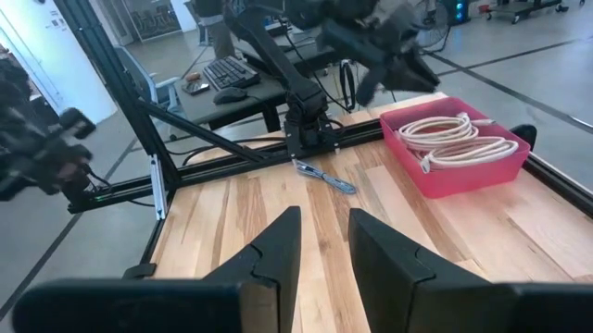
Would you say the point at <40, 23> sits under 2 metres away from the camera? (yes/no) no
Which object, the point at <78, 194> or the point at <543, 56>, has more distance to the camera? the point at <543, 56>
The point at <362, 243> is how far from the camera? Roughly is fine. 0.1 metres
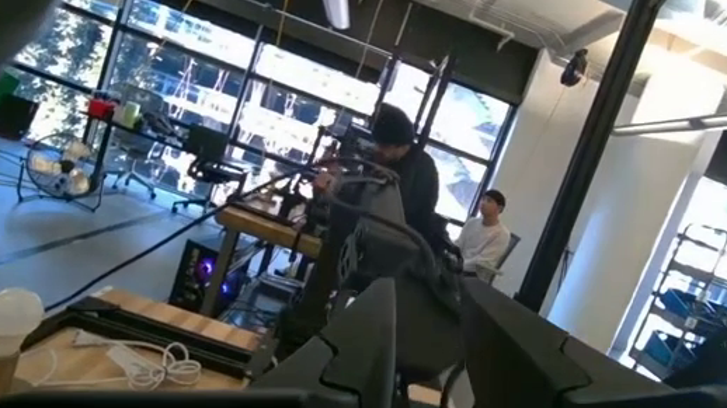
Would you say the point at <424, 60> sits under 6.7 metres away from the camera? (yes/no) yes
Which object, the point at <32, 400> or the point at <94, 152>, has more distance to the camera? the point at <94, 152>
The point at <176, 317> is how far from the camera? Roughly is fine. 0.9 metres
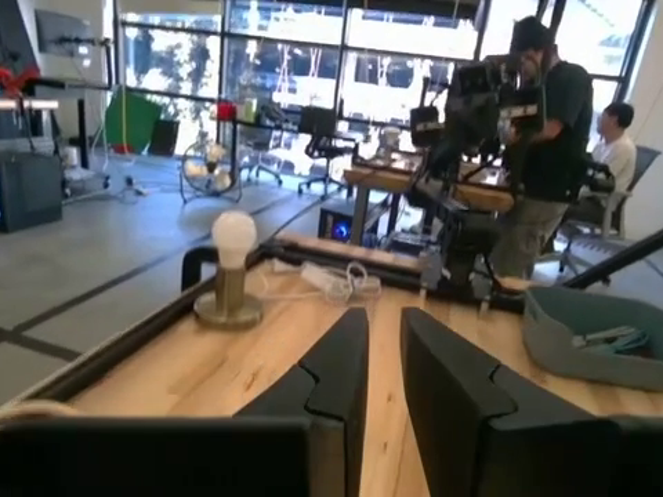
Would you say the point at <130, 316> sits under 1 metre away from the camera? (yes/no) no
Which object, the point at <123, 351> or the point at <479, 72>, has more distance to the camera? the point at <479, 72>
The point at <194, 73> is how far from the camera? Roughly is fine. 5.1 metres
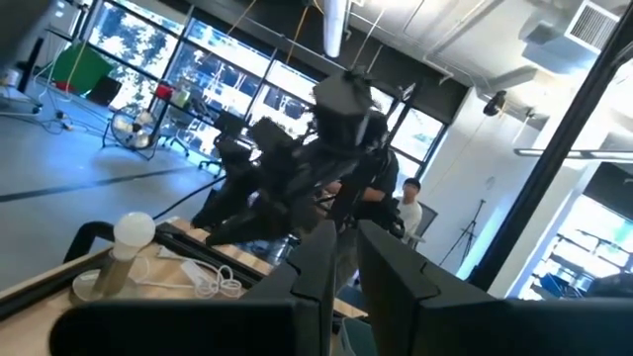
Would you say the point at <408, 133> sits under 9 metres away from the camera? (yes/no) yes
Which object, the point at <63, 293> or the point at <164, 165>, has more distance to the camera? the point at <164, 165>
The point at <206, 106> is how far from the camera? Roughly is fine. 4.6 metres
